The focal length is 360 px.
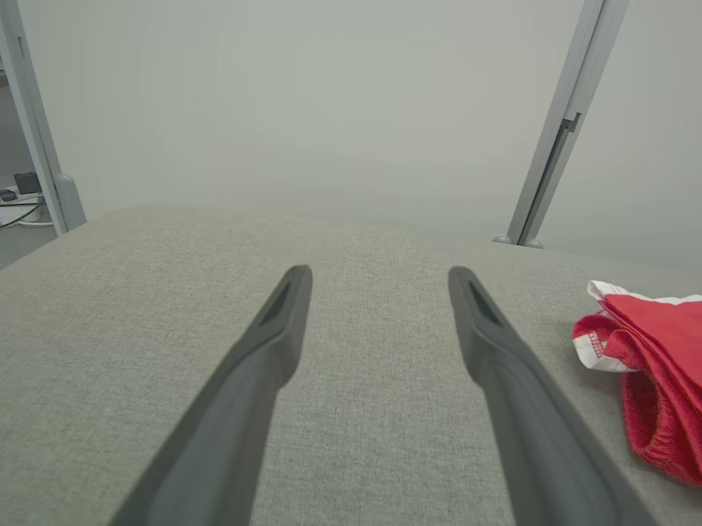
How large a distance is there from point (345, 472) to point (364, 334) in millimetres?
102

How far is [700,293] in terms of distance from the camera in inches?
14.40

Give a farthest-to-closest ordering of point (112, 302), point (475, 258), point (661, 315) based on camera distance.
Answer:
point (475, 258)
point (112, 302)
point (661, 315)

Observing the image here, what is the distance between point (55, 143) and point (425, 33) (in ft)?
2.609

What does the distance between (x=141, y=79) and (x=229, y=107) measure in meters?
0.171

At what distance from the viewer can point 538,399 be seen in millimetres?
62

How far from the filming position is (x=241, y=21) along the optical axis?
609mm

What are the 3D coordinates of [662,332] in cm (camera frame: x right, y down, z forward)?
(20.8, 4.7, 21.6)

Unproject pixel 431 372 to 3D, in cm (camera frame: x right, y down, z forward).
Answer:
(5.7, 7.7, 24.8)

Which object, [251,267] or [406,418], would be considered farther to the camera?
[251,267]

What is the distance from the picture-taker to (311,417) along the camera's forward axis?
220mm

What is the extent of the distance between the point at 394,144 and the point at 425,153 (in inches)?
2.42

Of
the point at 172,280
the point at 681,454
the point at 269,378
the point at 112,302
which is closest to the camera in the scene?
the point at 269,378

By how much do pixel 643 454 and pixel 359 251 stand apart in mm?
286

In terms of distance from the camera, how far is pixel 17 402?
22.5 centimetres

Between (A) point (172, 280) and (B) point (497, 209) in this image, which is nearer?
(A) point (172, 280)

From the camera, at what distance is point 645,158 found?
601 mm

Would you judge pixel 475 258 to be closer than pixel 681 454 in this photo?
No

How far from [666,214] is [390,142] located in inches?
22.62

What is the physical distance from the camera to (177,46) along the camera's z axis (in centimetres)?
64.9

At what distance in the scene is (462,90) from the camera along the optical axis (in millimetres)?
600

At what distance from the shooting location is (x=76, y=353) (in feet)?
0.843

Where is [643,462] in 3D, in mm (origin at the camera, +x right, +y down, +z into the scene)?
(176, 121, 196)
